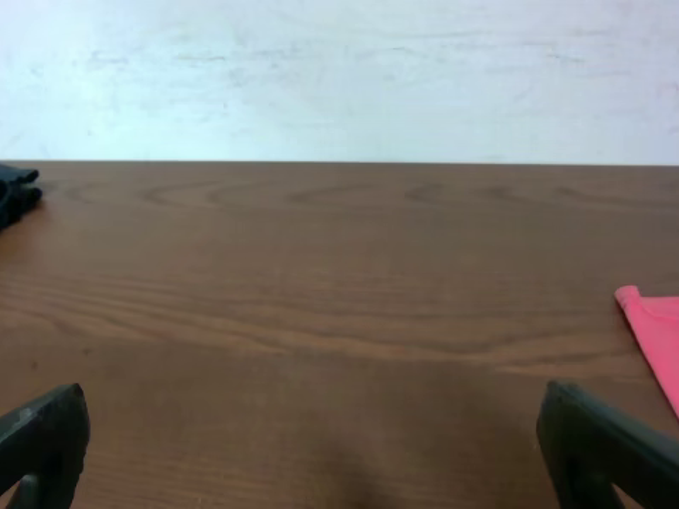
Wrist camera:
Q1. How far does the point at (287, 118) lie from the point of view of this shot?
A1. 58.9 cm

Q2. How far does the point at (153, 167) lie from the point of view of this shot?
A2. 63.3 cm

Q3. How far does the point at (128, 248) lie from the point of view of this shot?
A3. 46.1 cm

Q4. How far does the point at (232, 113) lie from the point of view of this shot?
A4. 59.5 cm

